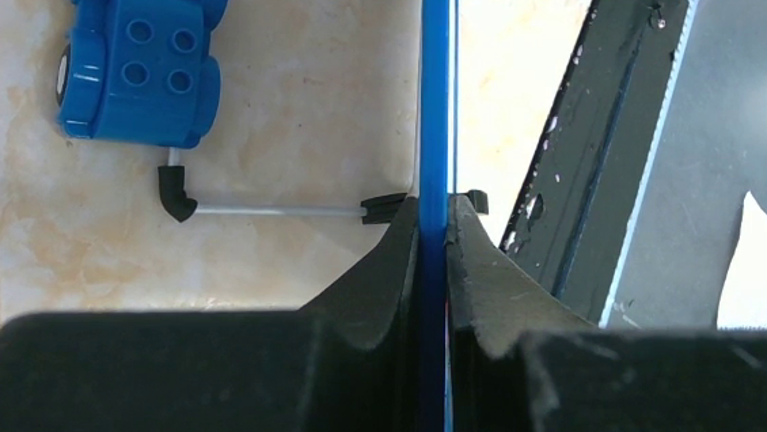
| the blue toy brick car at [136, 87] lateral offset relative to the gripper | Left 11.0 centimetres. |
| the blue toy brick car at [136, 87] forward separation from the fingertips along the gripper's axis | 7.0 centimetres. |
